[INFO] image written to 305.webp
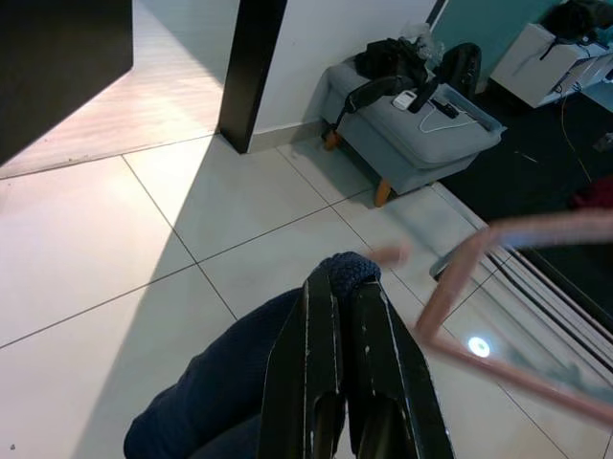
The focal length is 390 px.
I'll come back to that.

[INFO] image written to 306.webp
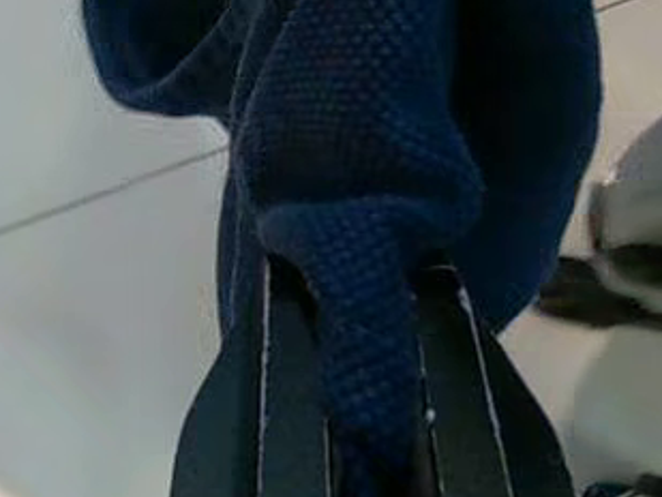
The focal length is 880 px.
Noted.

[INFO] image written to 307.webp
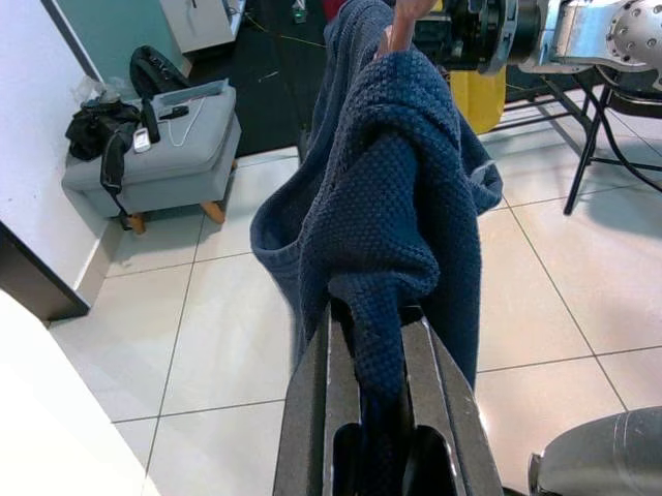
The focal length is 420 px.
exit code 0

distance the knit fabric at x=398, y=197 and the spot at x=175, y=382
1149 millimetres

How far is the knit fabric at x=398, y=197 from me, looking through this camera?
83 millimetres

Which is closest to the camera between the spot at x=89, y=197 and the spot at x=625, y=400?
The spot at x=625, y=400

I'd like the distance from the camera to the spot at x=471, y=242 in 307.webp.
90 millimetres

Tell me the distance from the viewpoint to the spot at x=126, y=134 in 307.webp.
1282 millimetres

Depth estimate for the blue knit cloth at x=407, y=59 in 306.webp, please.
83 millimetres

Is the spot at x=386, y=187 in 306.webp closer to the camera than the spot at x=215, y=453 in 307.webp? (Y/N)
Y

